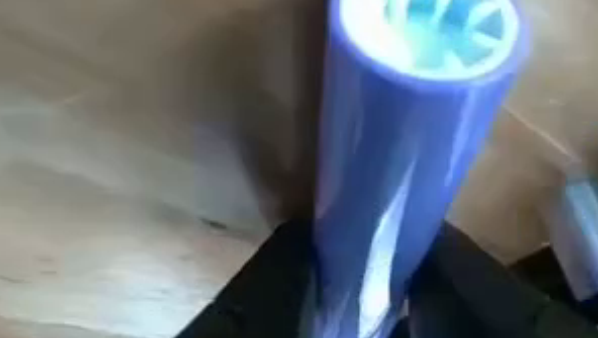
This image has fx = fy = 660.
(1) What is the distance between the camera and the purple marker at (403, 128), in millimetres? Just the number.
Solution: 67
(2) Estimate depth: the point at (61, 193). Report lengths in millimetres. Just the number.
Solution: 87
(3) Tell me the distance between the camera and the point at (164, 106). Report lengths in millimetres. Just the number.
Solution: 76
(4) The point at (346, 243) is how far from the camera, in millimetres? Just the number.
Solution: 87
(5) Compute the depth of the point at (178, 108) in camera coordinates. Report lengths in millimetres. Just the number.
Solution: 77
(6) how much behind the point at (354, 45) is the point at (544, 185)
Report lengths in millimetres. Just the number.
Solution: 47
